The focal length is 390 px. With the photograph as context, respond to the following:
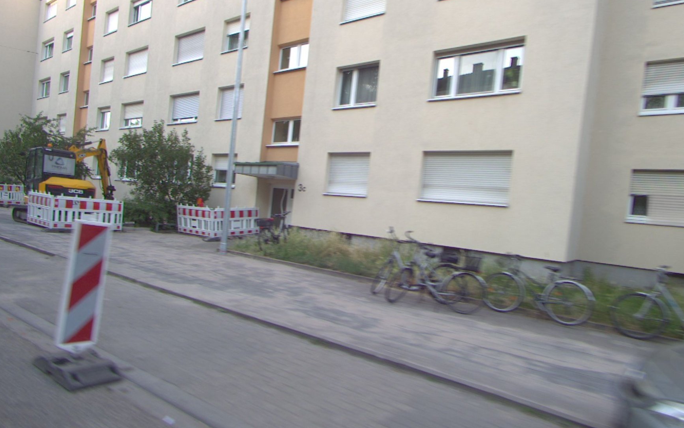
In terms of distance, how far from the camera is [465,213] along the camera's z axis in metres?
10.4

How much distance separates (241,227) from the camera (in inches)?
581

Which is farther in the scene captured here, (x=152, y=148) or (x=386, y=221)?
(x=152, y=148)

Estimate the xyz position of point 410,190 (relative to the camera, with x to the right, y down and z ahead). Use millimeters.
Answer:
(1992, -649, 11394)

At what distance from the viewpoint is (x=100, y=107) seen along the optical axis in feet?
78.6

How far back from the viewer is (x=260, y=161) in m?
15.4

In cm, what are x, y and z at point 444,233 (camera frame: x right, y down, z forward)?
(285, 51, 1074)

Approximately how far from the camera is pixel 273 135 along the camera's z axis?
15726 mm

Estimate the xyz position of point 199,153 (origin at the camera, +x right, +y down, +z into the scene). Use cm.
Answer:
(-633, -258, 1761)

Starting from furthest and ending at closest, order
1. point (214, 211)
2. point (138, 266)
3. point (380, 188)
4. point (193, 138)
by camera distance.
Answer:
point (193, 138) → point (214, 211) → point (380, 188) → point (138, 266)

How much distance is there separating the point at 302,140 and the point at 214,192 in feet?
17.2

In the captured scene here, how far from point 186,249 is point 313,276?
15.9 feet

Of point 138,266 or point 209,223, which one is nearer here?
point 138,266

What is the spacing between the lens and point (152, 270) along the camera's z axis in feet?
25.7

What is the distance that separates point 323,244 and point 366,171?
311cm

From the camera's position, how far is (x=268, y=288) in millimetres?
7144

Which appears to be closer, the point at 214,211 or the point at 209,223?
the point at 209,223

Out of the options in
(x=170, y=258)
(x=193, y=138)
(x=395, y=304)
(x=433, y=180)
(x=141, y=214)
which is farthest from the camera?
(x=193, y=138)

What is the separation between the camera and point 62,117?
27.9 metres

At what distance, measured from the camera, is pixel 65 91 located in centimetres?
2844

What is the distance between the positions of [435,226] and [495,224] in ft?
5.42

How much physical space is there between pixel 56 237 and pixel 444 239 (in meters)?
11.0

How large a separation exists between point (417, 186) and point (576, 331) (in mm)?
6005
